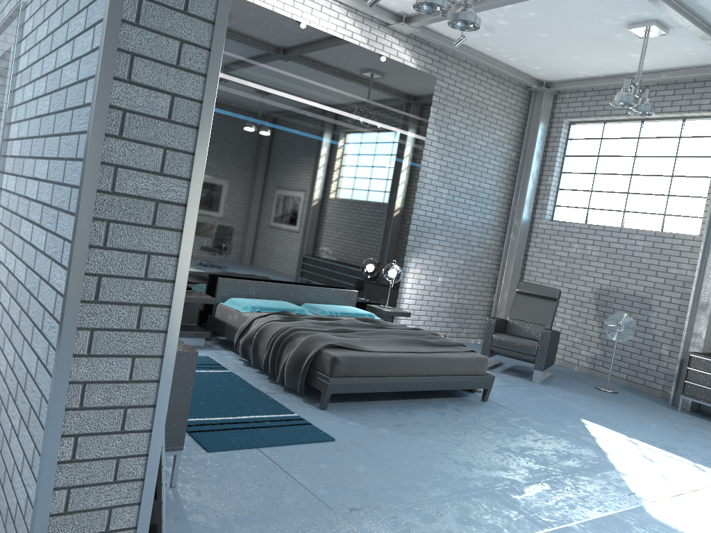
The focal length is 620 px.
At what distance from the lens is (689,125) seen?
7.79m

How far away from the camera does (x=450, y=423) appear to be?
4.89 metres

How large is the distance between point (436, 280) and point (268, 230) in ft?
9.43

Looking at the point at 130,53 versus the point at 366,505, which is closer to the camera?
the point at 130,53

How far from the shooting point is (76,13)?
1.82 meters

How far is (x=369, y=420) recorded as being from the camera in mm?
4615

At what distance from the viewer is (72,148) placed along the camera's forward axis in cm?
169

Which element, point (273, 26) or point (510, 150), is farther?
point (510, 150)

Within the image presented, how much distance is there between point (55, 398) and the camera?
5.18 ft

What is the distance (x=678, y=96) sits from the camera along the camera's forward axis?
305 inches

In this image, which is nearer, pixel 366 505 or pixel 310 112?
pixel 366 505

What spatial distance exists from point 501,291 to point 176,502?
7.21 meters

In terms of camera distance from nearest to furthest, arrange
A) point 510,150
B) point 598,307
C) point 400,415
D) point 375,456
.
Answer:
point 375,456 → point 400,415 → point 598,307 → point 510,150

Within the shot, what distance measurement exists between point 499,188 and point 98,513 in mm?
8206

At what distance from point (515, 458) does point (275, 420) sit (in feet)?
5.55

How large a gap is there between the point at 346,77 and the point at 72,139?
5.74 meters

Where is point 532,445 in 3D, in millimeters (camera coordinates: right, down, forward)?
(1351, 1361, 4689)

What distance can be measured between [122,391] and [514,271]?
8.06 m

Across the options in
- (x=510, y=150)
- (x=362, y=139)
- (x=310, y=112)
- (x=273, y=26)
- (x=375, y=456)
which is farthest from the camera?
(x=510, y=150)

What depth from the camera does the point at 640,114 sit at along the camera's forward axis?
6699 millimetres

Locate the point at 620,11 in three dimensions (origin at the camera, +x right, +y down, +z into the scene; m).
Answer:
(2.66, -2.57, 6.19)

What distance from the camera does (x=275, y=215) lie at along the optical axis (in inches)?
268

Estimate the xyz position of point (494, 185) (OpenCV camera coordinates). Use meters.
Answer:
(2.04, -1.19, 9.08)
